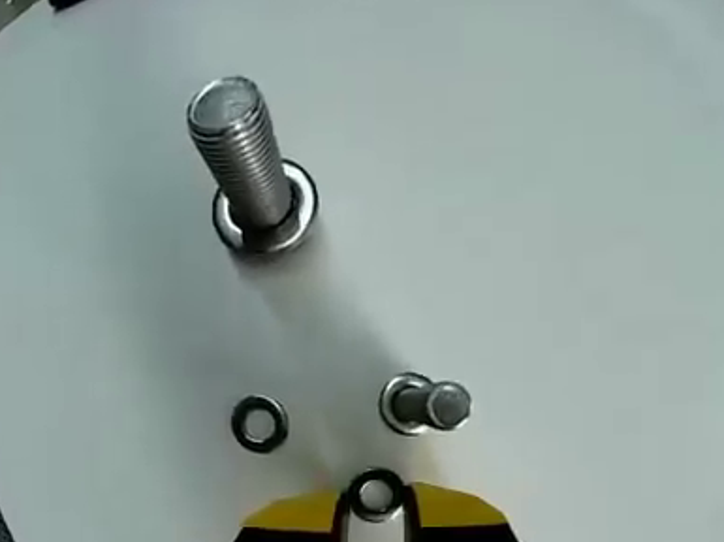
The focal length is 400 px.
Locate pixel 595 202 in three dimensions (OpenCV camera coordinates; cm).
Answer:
(11.5, -3.7, 17.0)

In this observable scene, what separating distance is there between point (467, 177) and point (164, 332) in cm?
14.2

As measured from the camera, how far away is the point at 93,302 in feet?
0.47

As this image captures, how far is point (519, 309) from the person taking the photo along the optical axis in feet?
0.49

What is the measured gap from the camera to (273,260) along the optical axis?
0.495 ft

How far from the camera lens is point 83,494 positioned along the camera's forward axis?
0.12m

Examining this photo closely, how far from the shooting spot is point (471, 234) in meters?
0.16

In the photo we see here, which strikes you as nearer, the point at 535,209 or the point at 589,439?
the point at 589,439

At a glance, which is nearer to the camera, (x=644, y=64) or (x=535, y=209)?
(x=535, y=209)

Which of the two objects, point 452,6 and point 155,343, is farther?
point 452,6

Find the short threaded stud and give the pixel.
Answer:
[427,403]

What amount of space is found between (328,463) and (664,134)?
0.28 m

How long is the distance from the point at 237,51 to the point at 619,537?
1.023ft

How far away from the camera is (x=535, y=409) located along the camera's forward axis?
13.9 cm

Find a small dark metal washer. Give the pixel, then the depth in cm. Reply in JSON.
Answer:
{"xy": [377, 495], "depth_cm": 12.5}

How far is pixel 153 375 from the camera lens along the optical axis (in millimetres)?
135

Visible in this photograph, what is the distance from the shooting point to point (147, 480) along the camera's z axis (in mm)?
122

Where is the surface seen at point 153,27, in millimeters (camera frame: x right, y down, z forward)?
(-133, -165, 197)

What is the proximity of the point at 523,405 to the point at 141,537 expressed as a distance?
164mm
